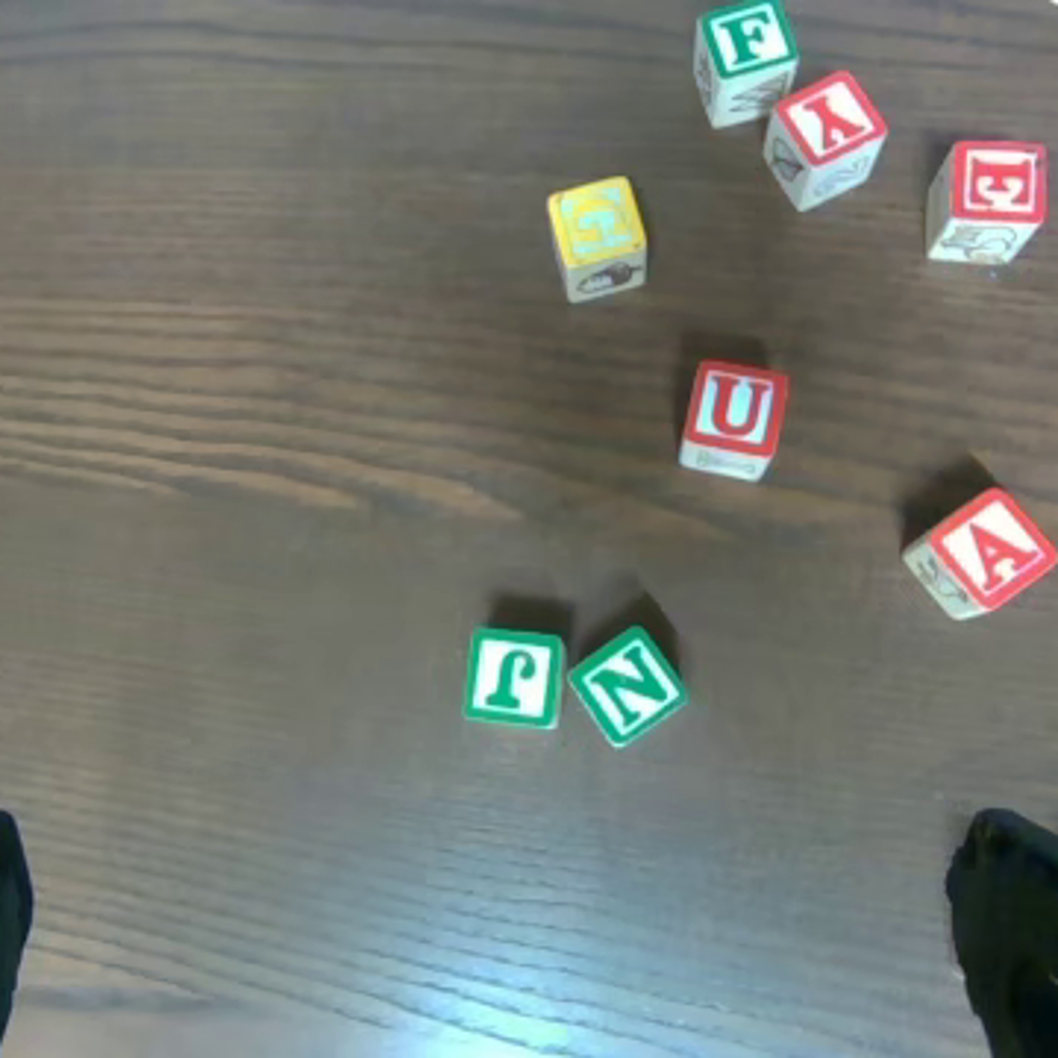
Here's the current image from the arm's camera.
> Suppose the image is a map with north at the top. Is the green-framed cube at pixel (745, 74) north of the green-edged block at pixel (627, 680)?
yes
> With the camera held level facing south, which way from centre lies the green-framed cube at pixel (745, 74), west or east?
west
